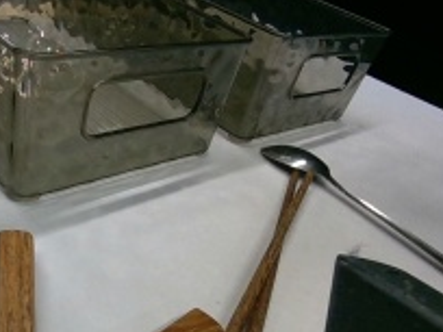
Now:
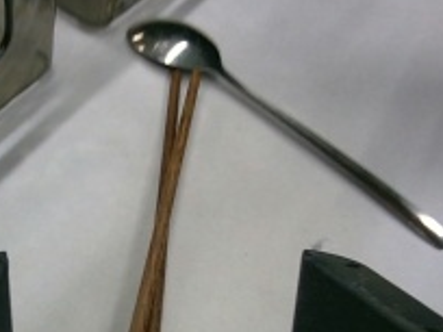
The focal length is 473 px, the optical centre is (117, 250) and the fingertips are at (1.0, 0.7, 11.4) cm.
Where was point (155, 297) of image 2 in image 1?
[269, 278]
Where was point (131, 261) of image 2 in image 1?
[252, 256]
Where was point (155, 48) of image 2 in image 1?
[281, 158]
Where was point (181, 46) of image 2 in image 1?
[300, 161]
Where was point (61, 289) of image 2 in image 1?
[199, 257]
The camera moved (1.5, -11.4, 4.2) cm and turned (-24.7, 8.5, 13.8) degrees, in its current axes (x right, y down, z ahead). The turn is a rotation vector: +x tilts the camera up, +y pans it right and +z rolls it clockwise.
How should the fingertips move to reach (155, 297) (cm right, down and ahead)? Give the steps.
Match in image 1: (269, 278)
Lens distortion: small
Corrected for the turn = (269, 278) rotated by (24.7, -8.5, -13.8) degrees = (180, 38)
Shift in y = 38 − 297 = -259 px
Pixels from centre = 38 − 250 = -212 px
Depth = (focal length × move down − pixels from centre × move ahead) ÷ shift = (473 × (-11.4) − (-212) × 4.2) ÷ (-259) = (-5392.2 − (-890.4)) ÷ (-259) = -4501.8 ÷ (-259) = 17.4 cm
Right of the camera = (x − centre x) × depth ÷ focal length = (155 − 117) × 17.4 ÷ 473 = 1.4 cm
Down from the camera = (y − centre y) × depth ÷ focal length = (297 − 250) × 17.4 ÷ 473 = 1.7 cm
From the fingertips = (right, down, depth) − fingertips = (1.4, 1.7, 17.4) − (1.0, 0.7, 11.4) = (0.4, 1.0, 6.0) cm
Between the fingers? no
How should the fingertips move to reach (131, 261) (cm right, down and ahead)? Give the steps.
Match in image 1: (252, 256)
Lens distortion: small
Corrected for the turn = (252, 256) rotated by (24.7, -8.5, -13.8) degrees = (160, 17)
Shift in y = 17 − 261 = -244 px
Pixels from centre = 17 − 250 = -233 px
Depth = (focal length × move down − pixels from centre × move ahead) ÷ shift = (473 × (-11.4) − (-233) × 4.2) ÷ (-244) = (-5392.2 − (-978.6)) ÷ (-244) = -4413.6 ÷ (-244) = 18.1 cm
Right of the camera = (x − centre x) × depth ÷ focal length = (131 − 117) × 18.1 ÷ 473 = 0.5 cm
Down from the camera = (y − centre y) × depth ÷ focal length = (261 − 250) × 18.1 ÷ 473 = 0.4 cm
From the fingertips = (right, down, depth) − fingertips = (0.5, 0.4, 18.1) − (1.0, 0.7, 11.4) = (-0.5, -0.3, 6.7) cm
Between the fingers? no
